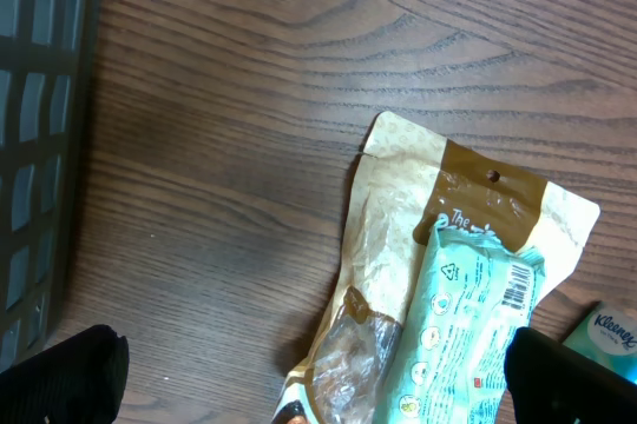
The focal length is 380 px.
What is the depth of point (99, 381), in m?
0.085
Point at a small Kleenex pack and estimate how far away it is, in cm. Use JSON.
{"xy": [610, 337], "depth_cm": 23.2}
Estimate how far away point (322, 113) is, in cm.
21.9
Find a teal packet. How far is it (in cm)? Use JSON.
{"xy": [481, 282], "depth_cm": 20.5}
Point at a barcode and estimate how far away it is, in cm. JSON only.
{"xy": [520, 275], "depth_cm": 21.4}
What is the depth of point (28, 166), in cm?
15.0
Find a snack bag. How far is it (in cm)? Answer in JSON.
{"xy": [428, 183], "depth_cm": 21.4}
